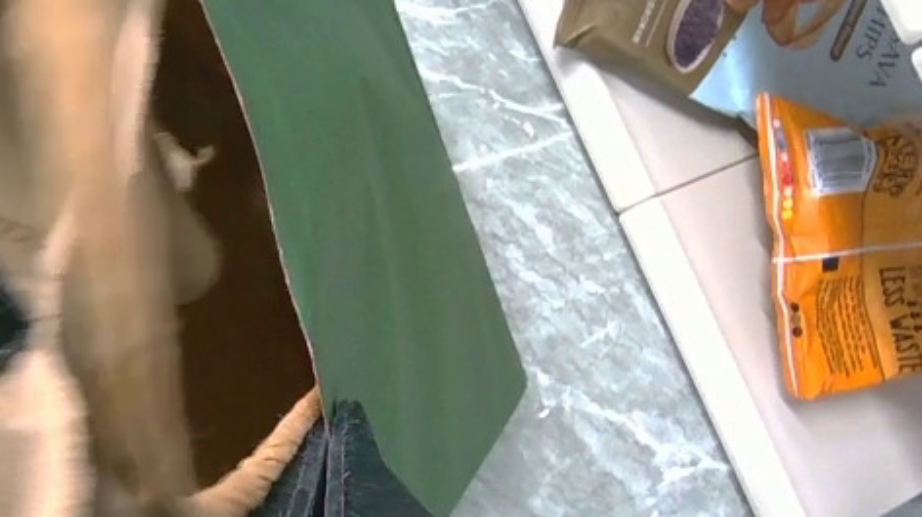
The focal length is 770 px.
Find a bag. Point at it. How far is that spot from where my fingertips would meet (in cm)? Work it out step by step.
Where the fingertips would meet: at (333, 418), depth ≈ 14.9 cm
Bag: at (868, 209), depth ≈ 41.8 cm
Ahead = object depth − fingertip depth = 41.8 − 14.9 = 26.9 cm
Right of the fingertips ≈ 28.4 cm
Down from the fingertips ≈ -8.1 cm
Straight-line distance = √(ahead² + right² + down²) = √(26.9² + 28.4² + (-8.1)²) = 39.9 cm
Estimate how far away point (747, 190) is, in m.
0.47
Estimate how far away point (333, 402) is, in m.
0.14
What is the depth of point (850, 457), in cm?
45.0
